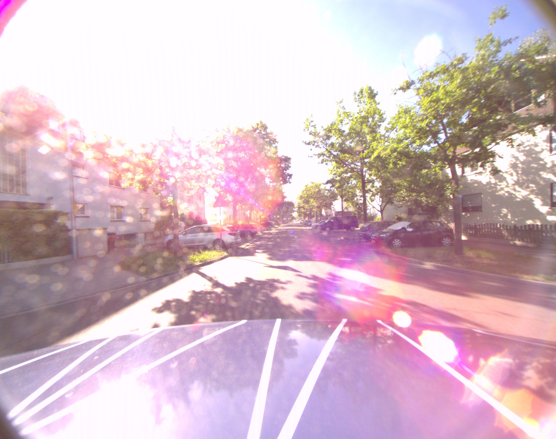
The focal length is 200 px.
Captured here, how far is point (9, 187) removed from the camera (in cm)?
1014

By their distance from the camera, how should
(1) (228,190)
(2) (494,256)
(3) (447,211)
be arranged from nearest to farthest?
1. (2) (494,256)
2. (3) (447,211)
3. (1) (228,190)

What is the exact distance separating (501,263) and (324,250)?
655cm

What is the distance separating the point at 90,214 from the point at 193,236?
932 cm

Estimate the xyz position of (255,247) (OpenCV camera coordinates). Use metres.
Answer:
(-1.58, 1.73, 13.13)

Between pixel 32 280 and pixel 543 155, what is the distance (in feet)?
74.5

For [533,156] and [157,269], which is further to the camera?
[533,156]

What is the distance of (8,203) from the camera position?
9.26 meters

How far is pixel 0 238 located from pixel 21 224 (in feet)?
2.04

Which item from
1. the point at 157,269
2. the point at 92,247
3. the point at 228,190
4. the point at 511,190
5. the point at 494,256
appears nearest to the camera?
the point at 157,269

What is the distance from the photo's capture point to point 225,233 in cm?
1132

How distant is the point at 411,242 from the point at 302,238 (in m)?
8.92

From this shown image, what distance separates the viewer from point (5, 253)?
6756 mm

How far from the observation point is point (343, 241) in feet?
51.0

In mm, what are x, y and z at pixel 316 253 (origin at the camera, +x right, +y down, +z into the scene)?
(1879, 1574, 9779)

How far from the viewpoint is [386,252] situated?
9552mm

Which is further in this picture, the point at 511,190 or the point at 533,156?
the point at 511,190

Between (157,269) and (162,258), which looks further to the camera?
(162,258)

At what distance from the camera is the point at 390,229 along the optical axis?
11368 millimetres

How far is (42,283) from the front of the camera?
5.80 metres

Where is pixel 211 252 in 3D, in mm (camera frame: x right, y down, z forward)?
(-3568, 1605, 10297)

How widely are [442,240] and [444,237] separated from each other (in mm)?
258

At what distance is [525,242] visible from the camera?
9.25m
